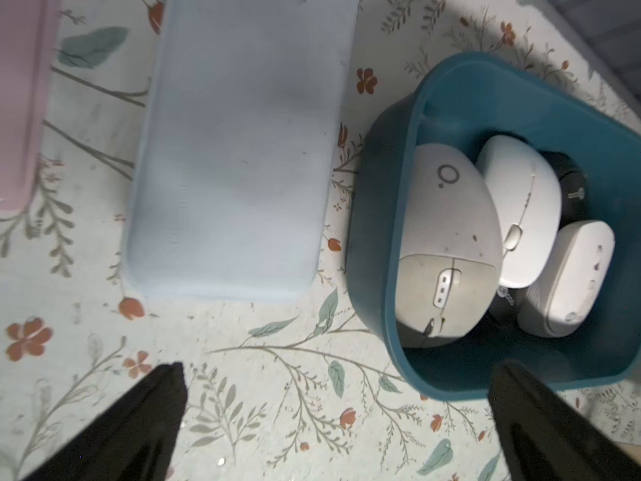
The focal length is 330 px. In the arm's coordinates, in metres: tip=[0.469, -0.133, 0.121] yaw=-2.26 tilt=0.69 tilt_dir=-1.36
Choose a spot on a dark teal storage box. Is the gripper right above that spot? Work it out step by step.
Dark teal storage box: at (474, 99)
Where the gripper would land: (253, 300)
Error right in the picture ~ 0.125 m
Error up in the picture ~ 0.111 m
Picture right, in the arm's axes = (cos(yaw), sin(yaw)) = (cos(-2.26), sin(-2.26)) = (-0.636, -0.772)
Picture up, in the arm's axes = (-sin(yaw), cos(yaw)) = (0.772, -0.636)
Move = error right * picture right + error up * picture up = 0.125 * (-0.636, -0.772) + 0.111 * (0.772, -0.636) = (0.006, -0.167) m
New position = tip + move = (0.469, -0.133) + (0.006, -0.167) = (0.475, -0.300) m
Distance to move = sqrt(0.006**2 + (-0.167)**2) = 0.167 m
Lined up (within 0.02 m)? 0.167 >= 0.02, so no
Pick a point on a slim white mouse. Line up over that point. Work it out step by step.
Slim white mouse: at (555, 306)
Where the gripper would land: (253, 300)
Error right in the picture ~ 0.215 m
Error up in the picture ~ -0.022 m
Picture right, in the arm's axes = (cos(yaw), sin(yaw)) = (cos(-2.26), sin(-2.26)) = (-0.636, -0.772)
Picture up, in the arm's axes = (-sin(yaw), cos(yaw)) = (0.772, -0.636)
Move = error right * picture right + error up * picture up = 0.215 * (-0.636, -0.772) + (-0.022) * (0.772, -0.636) = (-0.154, -0.152) m
New position = tip + move = (0.469, -0.133) + (-0.154, -0.152) = (0.315, -0.285) m
Distance to move = sqrt((-0.154)**2 + (-0.152)**2) = 0.216 m
Lined up before moving (within 0.02 m)? 0.216 >= 0.02, so no
